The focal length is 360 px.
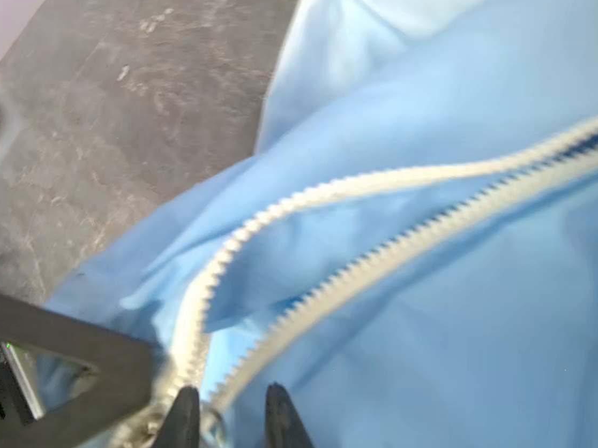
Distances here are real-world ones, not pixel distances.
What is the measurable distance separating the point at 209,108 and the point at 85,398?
0.236 meters

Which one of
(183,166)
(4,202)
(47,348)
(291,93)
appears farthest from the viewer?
(4,202)

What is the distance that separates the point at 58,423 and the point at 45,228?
286 millimetres

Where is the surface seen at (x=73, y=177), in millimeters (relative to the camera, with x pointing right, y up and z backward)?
(-211, 40, -301)

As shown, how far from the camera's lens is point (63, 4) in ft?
1.119

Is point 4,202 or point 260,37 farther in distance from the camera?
point 4,202

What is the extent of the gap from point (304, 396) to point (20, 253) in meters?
0.321

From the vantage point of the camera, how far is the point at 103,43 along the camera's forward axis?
318 millimetres

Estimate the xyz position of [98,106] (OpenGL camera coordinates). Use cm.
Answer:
(-18.9, 10.4, -30.7)

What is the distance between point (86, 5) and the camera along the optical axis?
13.08 inches

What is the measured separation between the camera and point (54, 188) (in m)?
0.304

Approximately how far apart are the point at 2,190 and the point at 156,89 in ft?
0.645

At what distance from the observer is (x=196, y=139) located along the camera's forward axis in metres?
0.279

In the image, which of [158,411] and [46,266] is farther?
[46,266]

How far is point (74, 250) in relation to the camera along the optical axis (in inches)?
11.39

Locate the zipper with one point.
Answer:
[351,185]

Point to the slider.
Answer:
[140,439]

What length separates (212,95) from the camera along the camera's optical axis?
11.10 inches

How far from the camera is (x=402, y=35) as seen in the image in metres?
0.232
